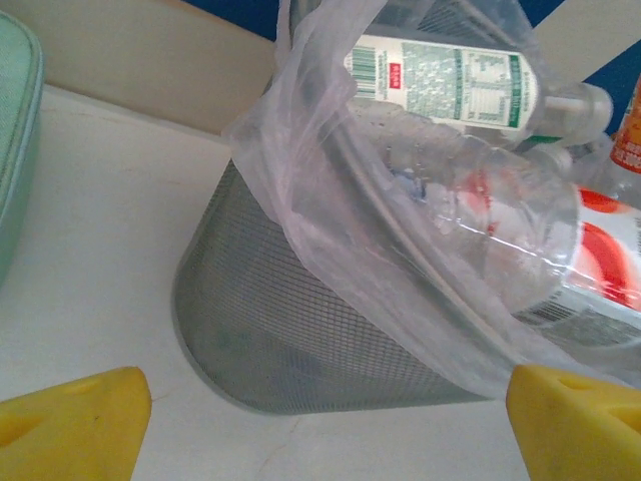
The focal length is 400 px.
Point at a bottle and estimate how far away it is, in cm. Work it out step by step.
Location: (486, 92)
Edges: (463, 131), (490, 49)
Span in the image = sqrt((490 - 463)^2 + (131 - 49)^2) = 86 px
Physical span: about 4.6 cm
Distance = focal length * physical span / span in the image = 400 * 4.6 / 86 = 21.4 cm
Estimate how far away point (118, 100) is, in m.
0.42
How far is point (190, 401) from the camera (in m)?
0.32
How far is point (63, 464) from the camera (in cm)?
6.5
